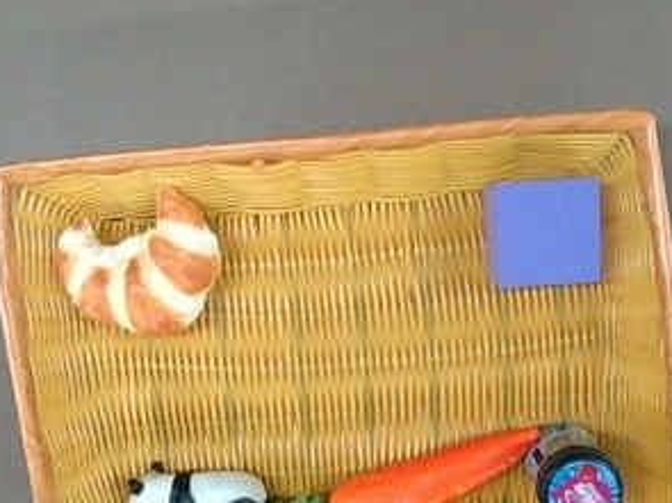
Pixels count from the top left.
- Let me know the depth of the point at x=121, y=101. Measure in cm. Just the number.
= 59.3
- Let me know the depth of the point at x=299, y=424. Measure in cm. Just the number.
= 58.0
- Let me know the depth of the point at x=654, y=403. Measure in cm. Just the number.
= 51.3
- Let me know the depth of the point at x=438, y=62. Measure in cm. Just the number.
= 57.5
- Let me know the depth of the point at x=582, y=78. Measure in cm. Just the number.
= 56.7
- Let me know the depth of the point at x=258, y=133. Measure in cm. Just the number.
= 58.6
